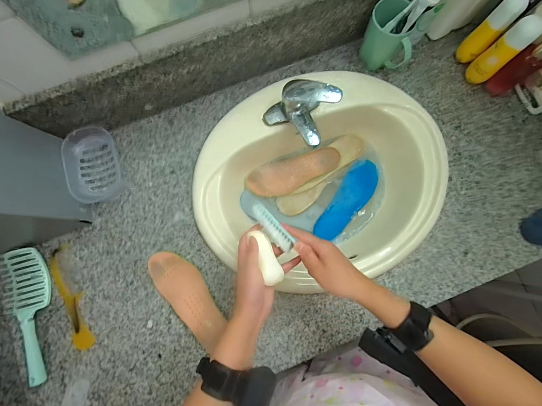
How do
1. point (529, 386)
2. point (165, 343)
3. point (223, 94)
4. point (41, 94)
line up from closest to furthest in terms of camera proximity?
1. point (529, 386)
2. point (41, 94)
3. point (165, 343)
4. point (223, 94)

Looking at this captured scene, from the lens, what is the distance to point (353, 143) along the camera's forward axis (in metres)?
0.656

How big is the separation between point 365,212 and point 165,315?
48.7 centimetres

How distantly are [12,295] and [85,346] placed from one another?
178 mm

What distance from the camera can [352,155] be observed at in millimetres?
656

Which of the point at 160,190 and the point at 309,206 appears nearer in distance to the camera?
the point at 160,190

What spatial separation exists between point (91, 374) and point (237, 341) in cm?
35.8

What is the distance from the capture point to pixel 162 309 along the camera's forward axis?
1.736ft

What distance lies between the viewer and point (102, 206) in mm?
561

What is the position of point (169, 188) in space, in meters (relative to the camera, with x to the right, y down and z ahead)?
(-0.215, -0.030, 0.571)

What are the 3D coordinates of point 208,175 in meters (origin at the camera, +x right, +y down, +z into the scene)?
(-0.130, -0.058, 0.561)

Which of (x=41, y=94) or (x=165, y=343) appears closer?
(x=41, y=94)

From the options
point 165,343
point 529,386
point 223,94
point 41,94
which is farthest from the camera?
point 223,94

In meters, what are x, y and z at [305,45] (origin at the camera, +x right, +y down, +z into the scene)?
(0.074, -0.333, 0.570)

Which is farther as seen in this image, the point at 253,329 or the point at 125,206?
the point at 125,206

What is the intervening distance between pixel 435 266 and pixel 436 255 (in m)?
0.022

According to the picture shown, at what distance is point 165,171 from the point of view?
576 millimetres

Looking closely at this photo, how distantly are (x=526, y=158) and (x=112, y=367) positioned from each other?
917mm

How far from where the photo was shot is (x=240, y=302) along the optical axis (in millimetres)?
375

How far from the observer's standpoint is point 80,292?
1.750 ft

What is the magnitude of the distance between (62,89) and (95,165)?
0.538ft

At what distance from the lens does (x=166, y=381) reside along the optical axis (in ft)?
1.668

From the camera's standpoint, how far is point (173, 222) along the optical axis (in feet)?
1.832
